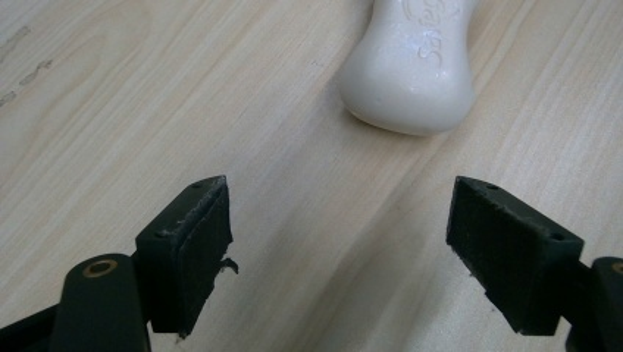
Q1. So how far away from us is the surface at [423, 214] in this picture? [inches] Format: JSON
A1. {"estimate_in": 5.2}

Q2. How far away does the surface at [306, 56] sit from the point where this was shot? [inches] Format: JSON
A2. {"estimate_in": 6.1}

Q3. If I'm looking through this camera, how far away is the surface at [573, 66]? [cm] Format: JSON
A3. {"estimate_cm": 14.6}

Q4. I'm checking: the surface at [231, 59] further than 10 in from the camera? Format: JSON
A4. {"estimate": false}

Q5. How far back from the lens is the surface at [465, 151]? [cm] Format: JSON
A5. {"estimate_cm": 13.9}

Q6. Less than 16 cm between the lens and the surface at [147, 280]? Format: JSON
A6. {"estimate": true}

